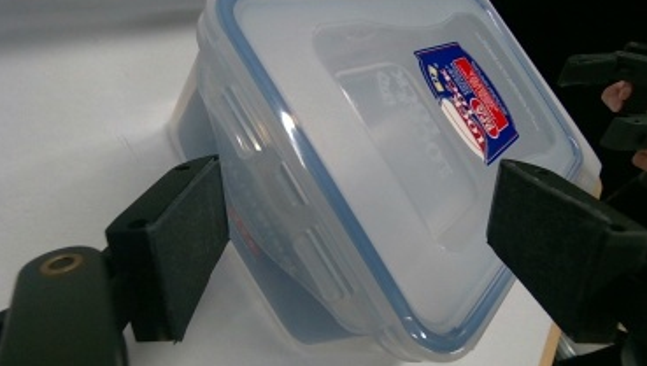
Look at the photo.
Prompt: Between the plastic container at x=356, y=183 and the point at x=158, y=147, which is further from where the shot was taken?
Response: the point at x=158, y=147

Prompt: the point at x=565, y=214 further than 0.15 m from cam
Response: nope

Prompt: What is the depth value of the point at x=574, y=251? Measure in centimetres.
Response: around 8 cm

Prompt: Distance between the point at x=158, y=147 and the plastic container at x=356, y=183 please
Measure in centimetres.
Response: around 9 cm

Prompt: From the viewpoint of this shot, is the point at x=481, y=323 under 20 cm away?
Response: yep

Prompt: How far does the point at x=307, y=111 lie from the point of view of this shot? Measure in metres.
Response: around 0.10 m

